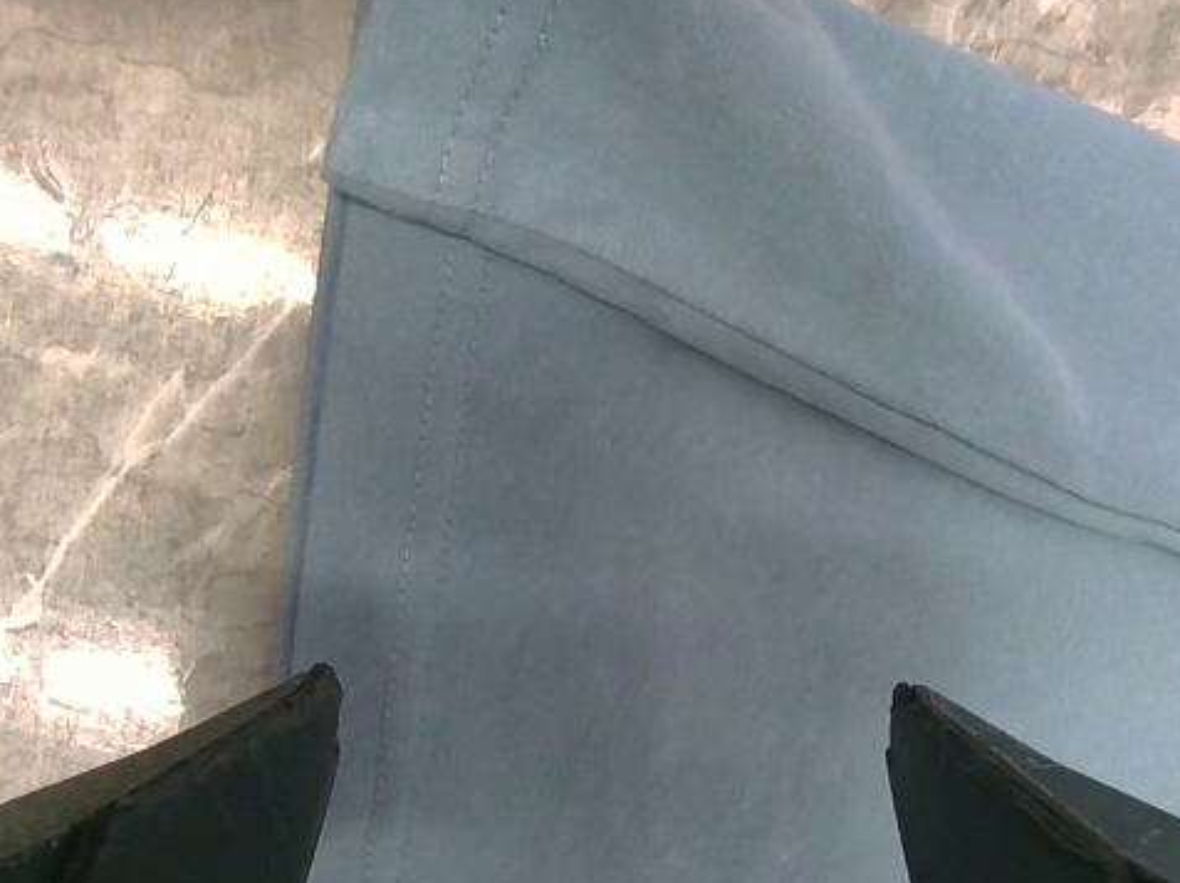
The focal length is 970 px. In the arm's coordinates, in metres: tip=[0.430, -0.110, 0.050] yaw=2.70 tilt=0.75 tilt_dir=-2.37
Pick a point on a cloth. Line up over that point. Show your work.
Cloth: at (852, 481)
Spot straight below the gripper: (561, 645)
Gap right in the image ~ 0.057 m
Gap up in the image ~ 0.030 m
Image right, in the arm's axes = (cos(yaw), sin(yaw)) = (cos(2.70), sin(2.70)) = (-0.904, 0.427)
Image up, in the arm's axes = (-sin(yaw), cos(yaw)) = (-0.427, -0.904)
Move = gap right * image right + gap up * image up = 0.057 * (-0.904, 0.427) + 0.030 * (-0.427, -0.904) = (-0.064, -0.003) m
New position = tip + move = (0.430, -0.110) + (-0.064, -0.003) = (0.366, -0.113) m
Length of the move = sqrt((-0.064)**2 + (-0.003)**2) = 0.064 m
Lined up before the move (within 0.02 m)? 0.064 >= 0.02, so no
